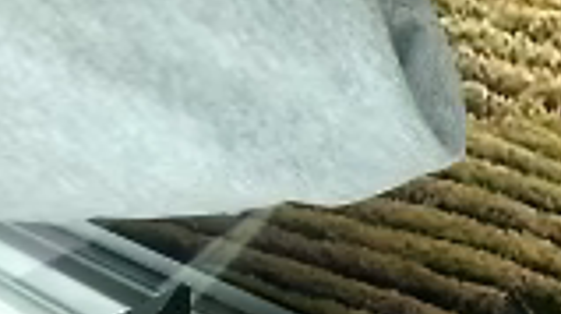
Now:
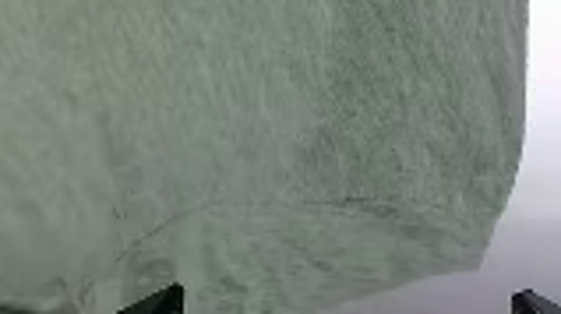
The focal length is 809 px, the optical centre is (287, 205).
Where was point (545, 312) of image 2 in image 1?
on the gripper
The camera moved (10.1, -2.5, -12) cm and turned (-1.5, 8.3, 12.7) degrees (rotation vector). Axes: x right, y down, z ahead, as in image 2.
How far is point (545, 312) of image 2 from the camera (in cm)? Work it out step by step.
Match in image 1: it moves with the camera, so can't triangulate
Depth by eye ≈ 16.2 cm
